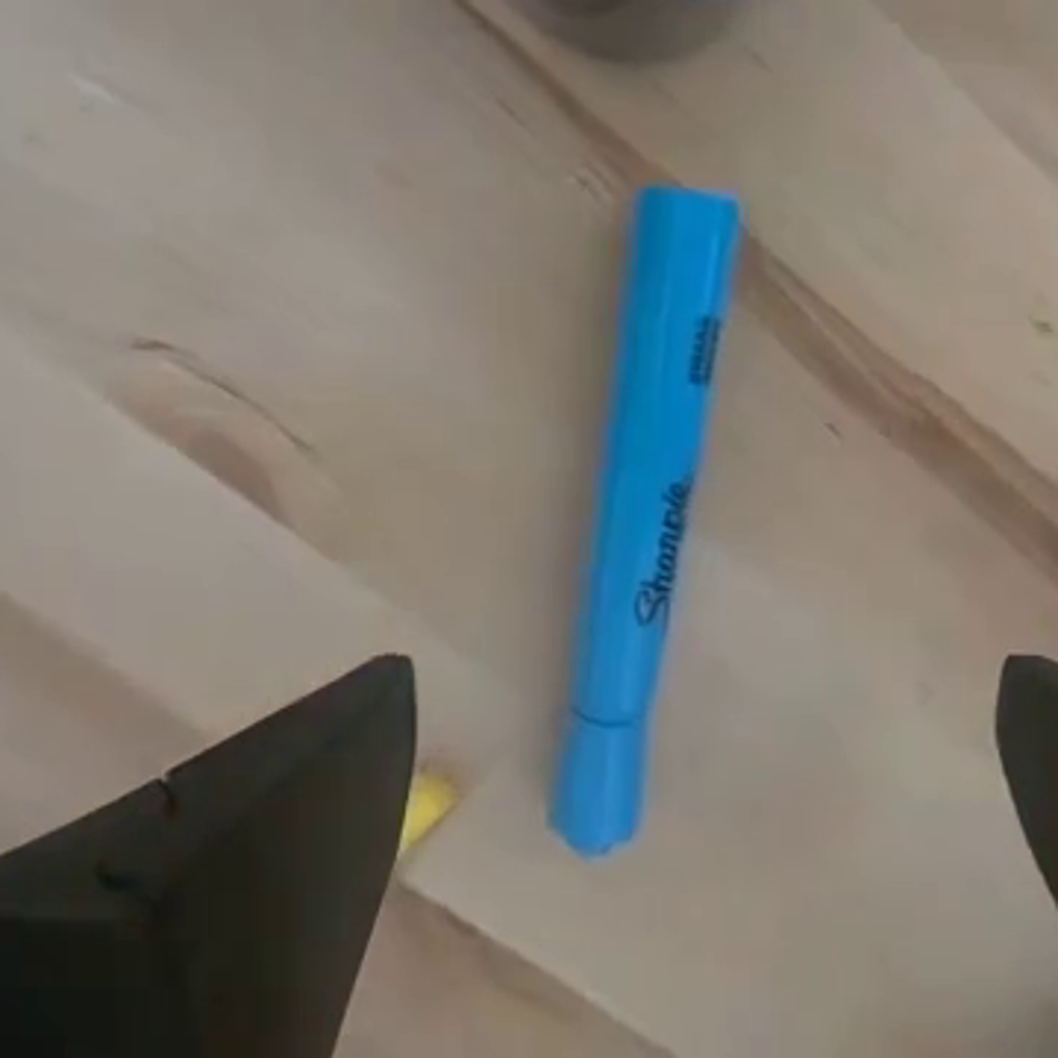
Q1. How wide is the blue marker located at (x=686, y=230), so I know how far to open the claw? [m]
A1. I'd put it at 0.016 m.

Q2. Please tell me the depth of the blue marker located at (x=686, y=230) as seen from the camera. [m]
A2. Roughly 0.154 m.

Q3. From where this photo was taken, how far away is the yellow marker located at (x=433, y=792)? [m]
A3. Around 0.186 m.

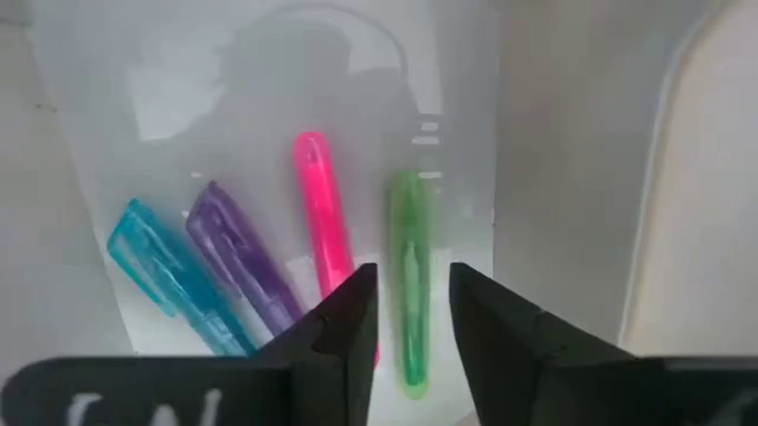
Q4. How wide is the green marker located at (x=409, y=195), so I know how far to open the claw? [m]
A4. I'd put it at 0.013 m.

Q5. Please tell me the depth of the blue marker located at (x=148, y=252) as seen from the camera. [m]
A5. Roughly 0.107 m.

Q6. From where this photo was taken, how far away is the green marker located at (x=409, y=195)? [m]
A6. Around 0.123 m.

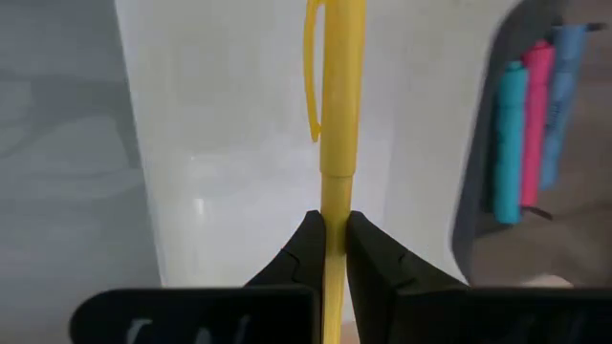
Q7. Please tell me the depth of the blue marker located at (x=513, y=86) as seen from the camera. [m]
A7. Roughly 0.195 m.

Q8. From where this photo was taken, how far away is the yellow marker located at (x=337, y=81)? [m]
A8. Around 0.083 m.

